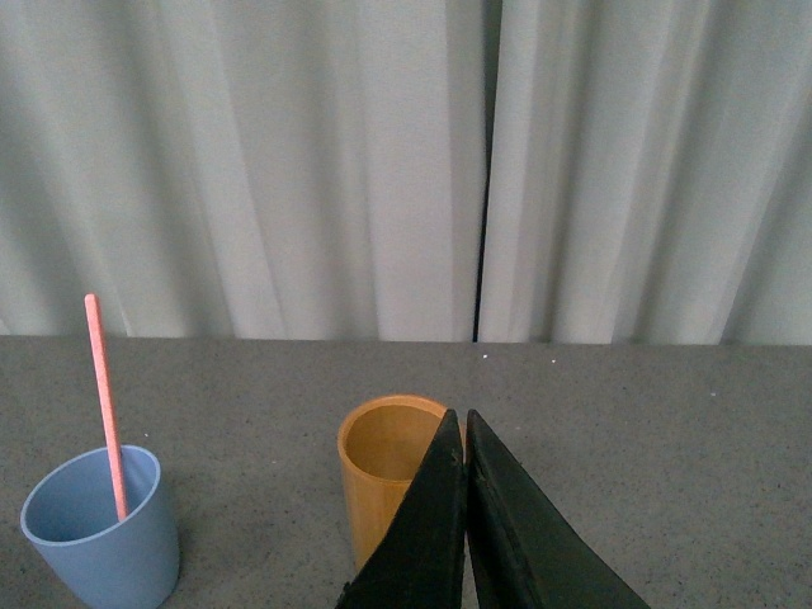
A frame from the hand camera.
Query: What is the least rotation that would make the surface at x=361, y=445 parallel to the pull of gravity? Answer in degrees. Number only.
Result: 15
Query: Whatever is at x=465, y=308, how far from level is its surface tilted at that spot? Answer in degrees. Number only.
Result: 89
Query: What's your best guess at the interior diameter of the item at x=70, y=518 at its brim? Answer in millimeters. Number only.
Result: 72
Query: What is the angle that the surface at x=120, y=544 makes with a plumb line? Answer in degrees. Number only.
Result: 4
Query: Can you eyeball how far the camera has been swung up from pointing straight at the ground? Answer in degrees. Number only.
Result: 61
